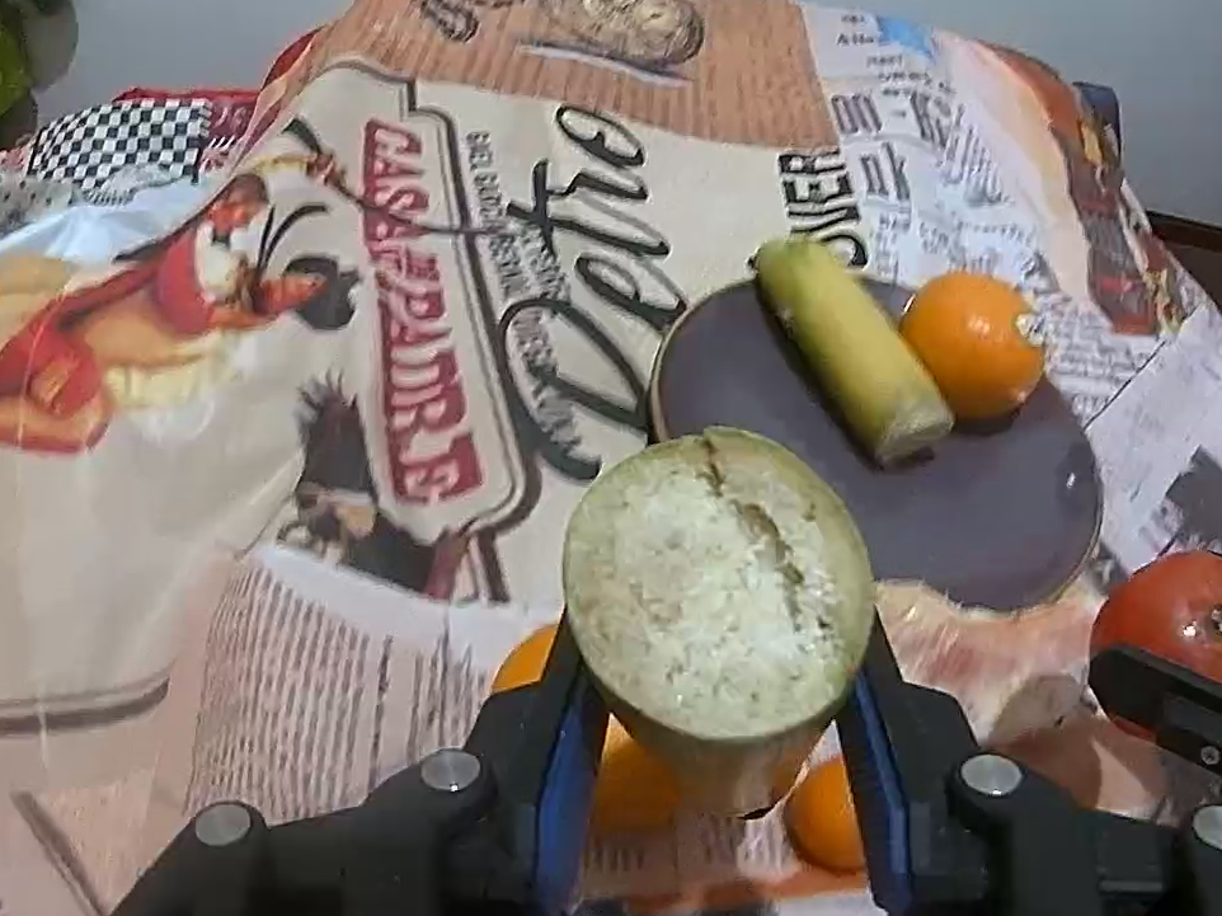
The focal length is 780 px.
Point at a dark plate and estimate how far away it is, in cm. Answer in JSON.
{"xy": [995, 516], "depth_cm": 30.7}
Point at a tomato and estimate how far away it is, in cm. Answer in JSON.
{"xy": [1185, 607], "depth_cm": 15.8}
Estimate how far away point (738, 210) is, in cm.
43.8
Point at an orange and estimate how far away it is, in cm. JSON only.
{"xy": [967, 327], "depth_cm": 31.4}
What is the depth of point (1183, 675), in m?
0.143
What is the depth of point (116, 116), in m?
0.573
